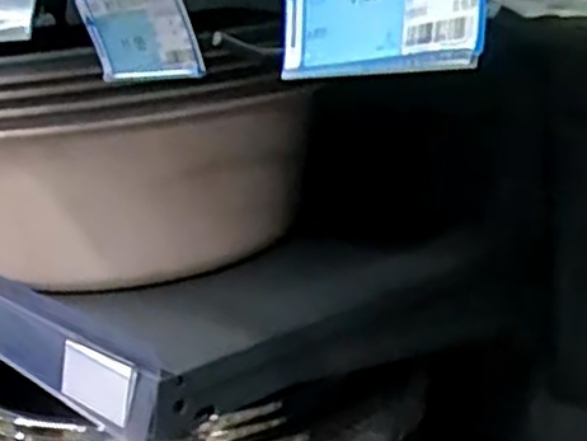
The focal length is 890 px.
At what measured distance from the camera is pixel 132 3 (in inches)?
13.89

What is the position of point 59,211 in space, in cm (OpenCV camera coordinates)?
(-16.6, -0.6, 62.8)

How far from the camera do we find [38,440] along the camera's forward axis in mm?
679

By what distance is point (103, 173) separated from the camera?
61.7 cm

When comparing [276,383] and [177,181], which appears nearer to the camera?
[276,383]

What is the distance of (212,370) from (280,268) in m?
0.181

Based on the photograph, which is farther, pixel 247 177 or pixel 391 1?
pixel 247 177

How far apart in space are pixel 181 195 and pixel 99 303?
99mm

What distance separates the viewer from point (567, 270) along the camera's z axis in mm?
706

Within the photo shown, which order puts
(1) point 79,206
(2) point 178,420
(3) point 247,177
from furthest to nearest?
(3) point 247,177 → (1) point 79,206 → (2) point 178,420

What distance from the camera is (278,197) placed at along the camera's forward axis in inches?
28.07

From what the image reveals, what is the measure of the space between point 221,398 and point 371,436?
0.177 meters

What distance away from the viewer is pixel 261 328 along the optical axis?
0.566m

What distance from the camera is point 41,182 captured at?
2.023 feet

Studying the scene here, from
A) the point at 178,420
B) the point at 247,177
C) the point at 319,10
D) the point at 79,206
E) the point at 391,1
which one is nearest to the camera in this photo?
the point at 391,1

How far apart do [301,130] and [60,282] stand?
22.2 centimetres

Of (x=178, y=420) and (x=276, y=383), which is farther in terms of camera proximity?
(x=276, y=383)

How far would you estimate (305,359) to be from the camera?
1.813ft

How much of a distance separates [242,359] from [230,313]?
8.0cm

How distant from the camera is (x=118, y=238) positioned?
0.643 m

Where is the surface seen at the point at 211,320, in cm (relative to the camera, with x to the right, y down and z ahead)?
(-5.3, 6.5, 57.5)

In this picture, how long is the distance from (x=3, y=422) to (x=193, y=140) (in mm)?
285

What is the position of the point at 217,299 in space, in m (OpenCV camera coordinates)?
(-0.054, 0.057, 0.635)
